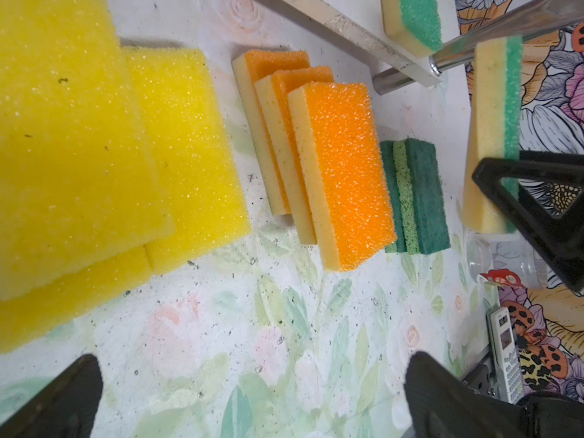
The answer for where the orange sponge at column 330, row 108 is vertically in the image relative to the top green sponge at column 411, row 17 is down.
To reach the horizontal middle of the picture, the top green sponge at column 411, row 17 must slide left.
